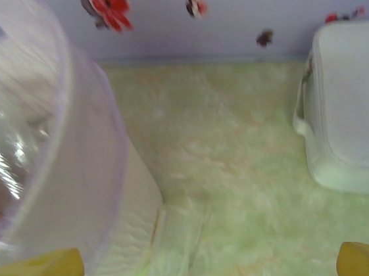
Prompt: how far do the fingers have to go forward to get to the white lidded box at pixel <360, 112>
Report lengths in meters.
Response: 0.27 m.

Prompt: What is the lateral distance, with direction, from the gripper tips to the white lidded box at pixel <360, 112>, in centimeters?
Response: 21 cm to the right.

